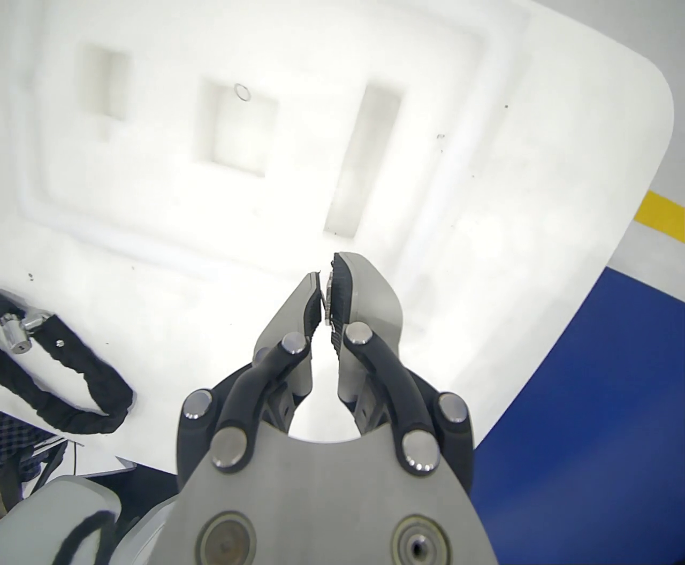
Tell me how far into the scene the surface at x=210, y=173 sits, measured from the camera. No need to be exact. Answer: about 0.17 m
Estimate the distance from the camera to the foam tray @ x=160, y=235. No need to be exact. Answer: about 0.20 m
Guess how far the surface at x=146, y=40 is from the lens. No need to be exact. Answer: about 0.15 m
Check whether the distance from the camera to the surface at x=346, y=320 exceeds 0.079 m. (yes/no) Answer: yes
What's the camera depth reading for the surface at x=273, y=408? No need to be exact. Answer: about 0.07 m
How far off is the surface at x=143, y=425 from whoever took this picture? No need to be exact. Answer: about 0.33 m
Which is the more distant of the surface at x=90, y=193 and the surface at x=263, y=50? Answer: the surface at x=90, y=193
